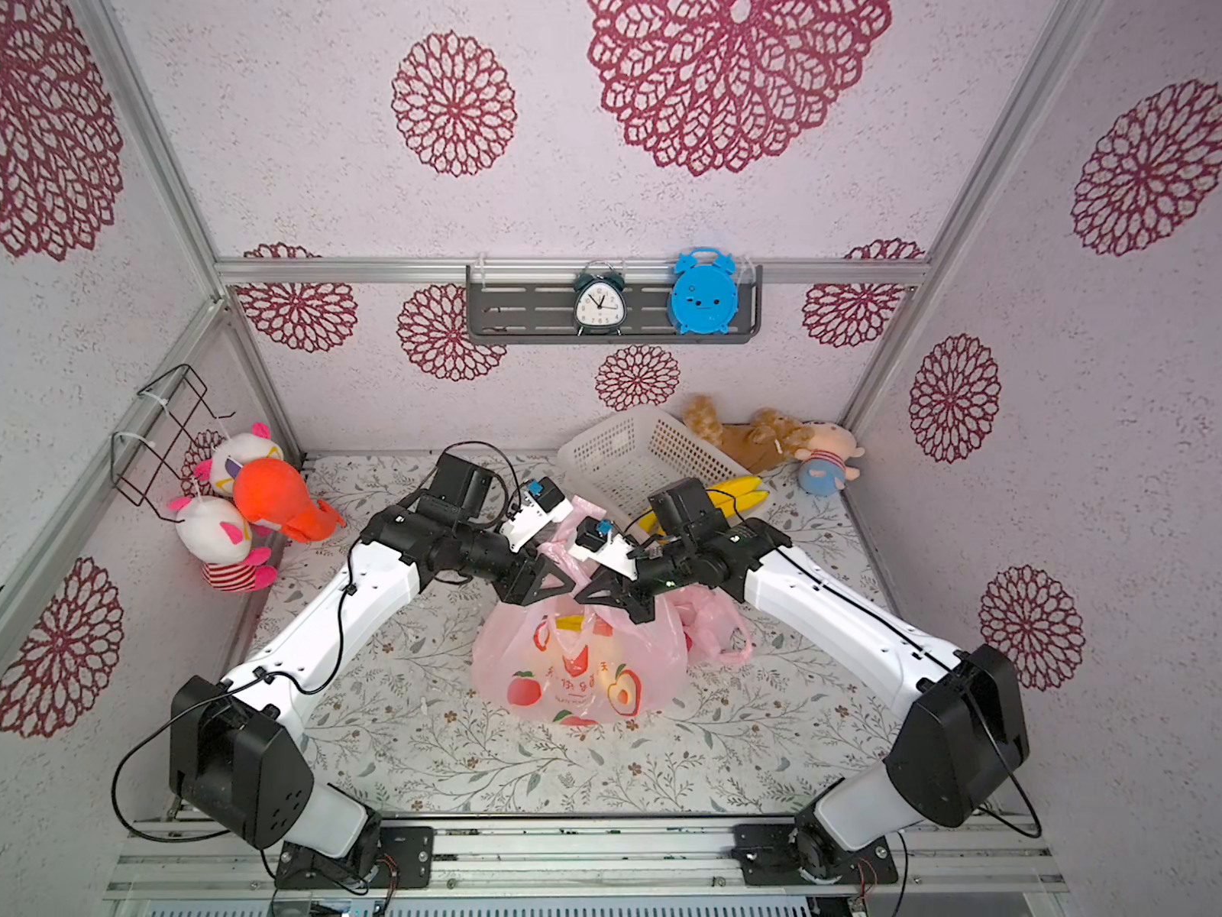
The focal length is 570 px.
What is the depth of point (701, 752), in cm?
84.7
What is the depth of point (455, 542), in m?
0.596
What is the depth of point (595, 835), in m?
0.785
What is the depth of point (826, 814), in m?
0.639
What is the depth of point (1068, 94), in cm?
73.1
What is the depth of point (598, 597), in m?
0.760
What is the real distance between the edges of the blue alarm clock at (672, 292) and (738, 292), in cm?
10.7
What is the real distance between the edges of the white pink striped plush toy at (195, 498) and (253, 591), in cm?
18.3
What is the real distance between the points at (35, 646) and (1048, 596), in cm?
125.4
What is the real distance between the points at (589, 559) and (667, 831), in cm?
41.4
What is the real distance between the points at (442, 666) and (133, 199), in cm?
80.2
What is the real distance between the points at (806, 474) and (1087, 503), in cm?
45.2
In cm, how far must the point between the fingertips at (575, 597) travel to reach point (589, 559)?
10.2
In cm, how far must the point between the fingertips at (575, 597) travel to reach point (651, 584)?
12.1
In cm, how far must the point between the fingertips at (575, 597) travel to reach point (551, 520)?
14.5
